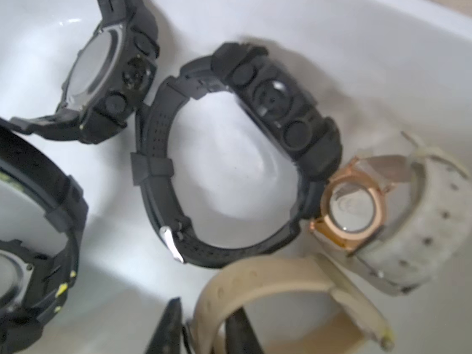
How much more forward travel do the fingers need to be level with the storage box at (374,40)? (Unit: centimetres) about 3.0 cm
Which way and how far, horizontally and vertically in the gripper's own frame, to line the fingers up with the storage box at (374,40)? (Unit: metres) 0.051 m right and 0.079 m up
